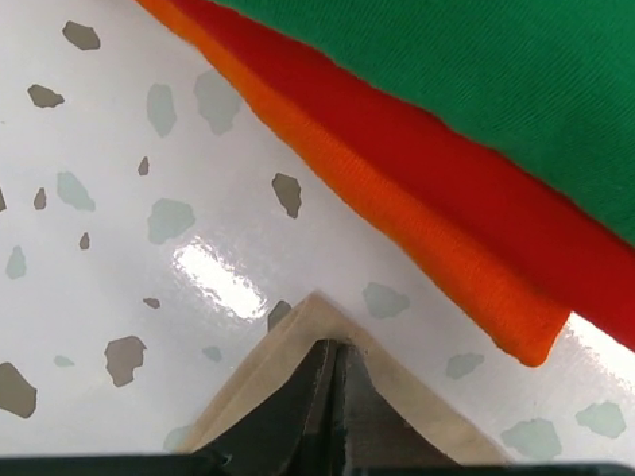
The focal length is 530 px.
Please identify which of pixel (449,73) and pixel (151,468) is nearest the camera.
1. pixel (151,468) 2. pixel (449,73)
1

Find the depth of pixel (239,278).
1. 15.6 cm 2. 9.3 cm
1

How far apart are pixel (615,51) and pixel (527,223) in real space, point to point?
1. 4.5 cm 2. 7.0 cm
1

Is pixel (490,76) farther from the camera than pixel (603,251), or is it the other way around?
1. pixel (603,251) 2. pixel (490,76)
1

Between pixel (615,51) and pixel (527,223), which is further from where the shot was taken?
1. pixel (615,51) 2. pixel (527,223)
2

